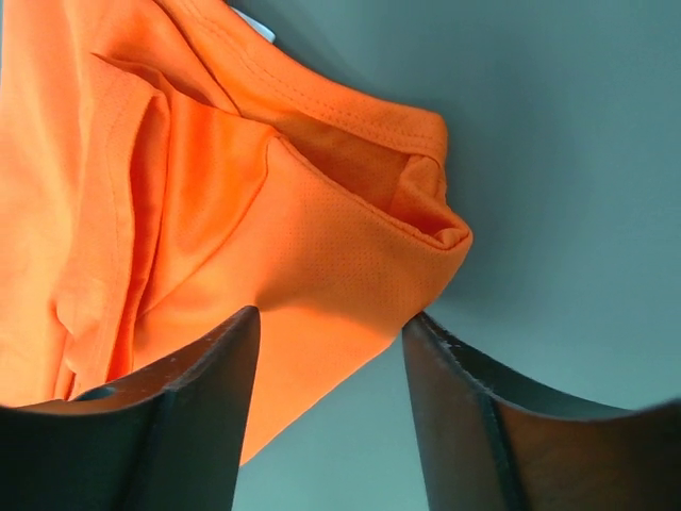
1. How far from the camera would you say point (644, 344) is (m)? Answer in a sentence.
The camera is separated from point (644, 344) by 0.133m.
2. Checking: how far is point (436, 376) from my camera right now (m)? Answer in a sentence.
The distance between the lens and point (436, 376) is 0.102m.
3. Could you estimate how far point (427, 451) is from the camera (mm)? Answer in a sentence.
Point (427, 451) sits 111mm from the camera.
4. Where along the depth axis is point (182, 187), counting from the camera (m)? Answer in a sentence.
The depth of point (182, 187) is 0.165m.
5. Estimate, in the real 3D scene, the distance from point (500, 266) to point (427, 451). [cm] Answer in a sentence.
Between point (500, 266) and point (427, 451), the distance is 6.8cm.
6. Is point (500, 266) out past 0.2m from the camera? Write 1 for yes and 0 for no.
0
